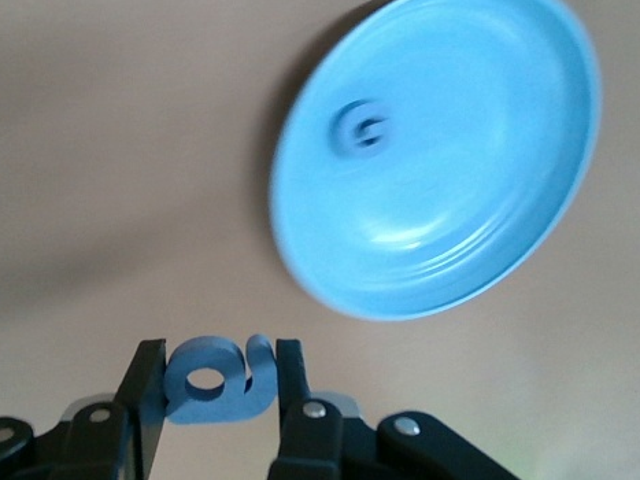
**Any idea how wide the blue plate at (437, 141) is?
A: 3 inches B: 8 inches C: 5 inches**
B

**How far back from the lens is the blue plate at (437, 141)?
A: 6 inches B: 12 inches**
B

